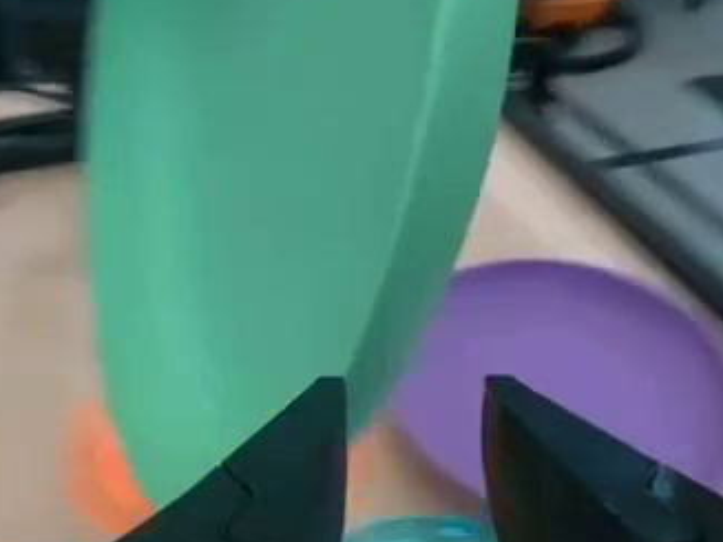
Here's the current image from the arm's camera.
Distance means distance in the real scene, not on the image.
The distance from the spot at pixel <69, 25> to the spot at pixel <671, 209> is 2.122m.
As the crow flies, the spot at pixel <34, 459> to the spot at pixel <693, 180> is 2.464m.
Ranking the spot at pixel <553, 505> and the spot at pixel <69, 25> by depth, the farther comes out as the spot at pixel <69, 25>.
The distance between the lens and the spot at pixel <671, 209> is 2.297m.
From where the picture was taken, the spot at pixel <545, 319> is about 0.461m away.
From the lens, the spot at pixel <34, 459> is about 0.377m away.
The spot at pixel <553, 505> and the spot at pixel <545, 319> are 0.395m apart.
